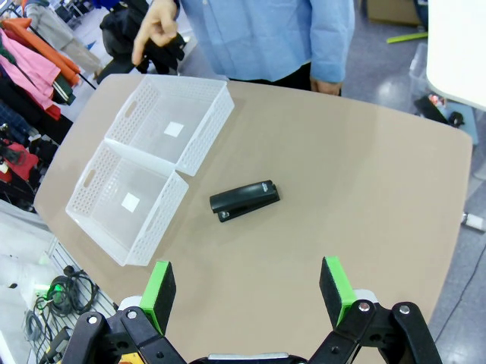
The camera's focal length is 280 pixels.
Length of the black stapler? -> about 11.3 cm
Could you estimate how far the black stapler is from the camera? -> about 46.3 cm
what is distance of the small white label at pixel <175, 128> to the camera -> about 65.8 cm
